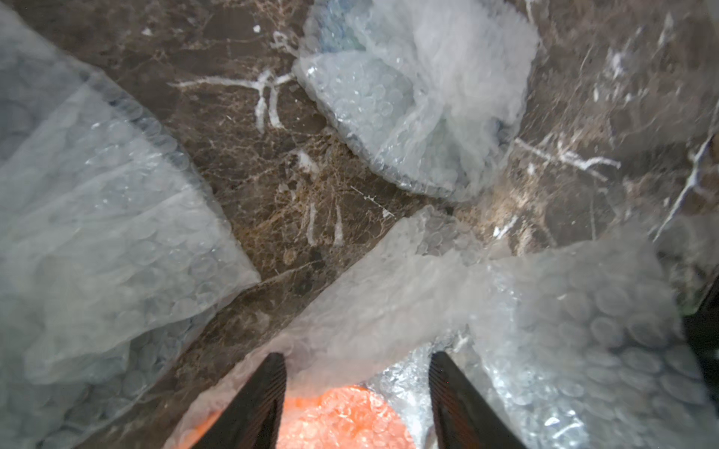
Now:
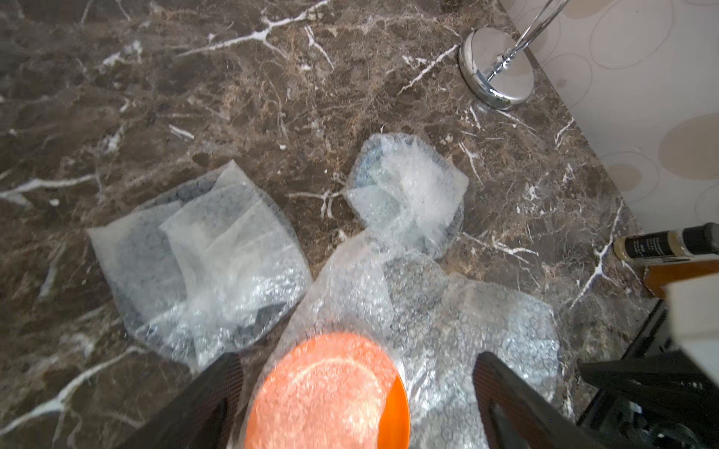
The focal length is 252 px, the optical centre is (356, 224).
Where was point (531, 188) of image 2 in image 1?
[616, 56]
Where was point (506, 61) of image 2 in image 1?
out of view
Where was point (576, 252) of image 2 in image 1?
[667, 157]
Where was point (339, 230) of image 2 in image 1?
[299, 153]
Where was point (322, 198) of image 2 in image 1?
[257, 87]
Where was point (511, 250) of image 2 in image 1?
[584, 163]
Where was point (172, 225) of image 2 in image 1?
out of view
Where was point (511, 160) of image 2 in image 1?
[589, 7]
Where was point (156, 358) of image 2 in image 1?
out of view
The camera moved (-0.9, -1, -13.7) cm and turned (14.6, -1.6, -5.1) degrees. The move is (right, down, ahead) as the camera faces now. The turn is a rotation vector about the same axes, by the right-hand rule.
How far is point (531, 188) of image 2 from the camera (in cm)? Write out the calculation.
Same point in image 1: (616, 56)
Lens distortion: small, but non-square pixels can throw off triangulation
Estimated depth: about 40.7 cm
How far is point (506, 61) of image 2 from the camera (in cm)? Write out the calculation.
Same point in image 1: out of view, so can't triangulate
Estimated depth: about 42.0 cm
